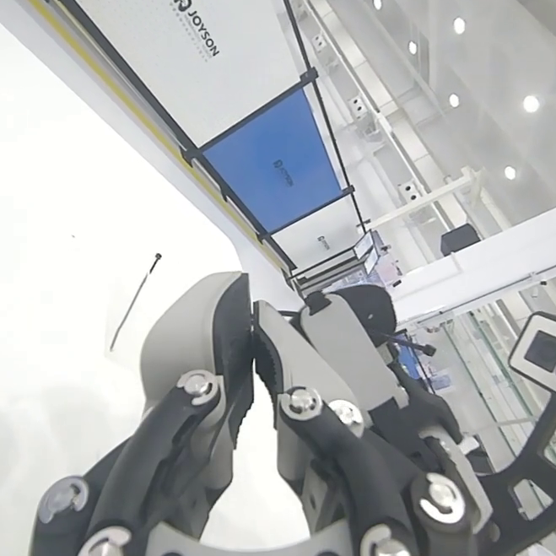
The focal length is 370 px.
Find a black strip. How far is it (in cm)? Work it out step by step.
Position in the image: (310, 77)
Edges: (203, 152), (316, 72)
Apparent size = √((316 - 203)² + (152 - 72)²) = 138 px
True size ≈ 71.9 cm
Distance = focal length · true size / apparent size = 370 · 71.9 / 138 = 192.8 cm
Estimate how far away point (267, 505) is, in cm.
37.3
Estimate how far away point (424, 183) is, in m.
4.70
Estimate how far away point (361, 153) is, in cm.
484.2
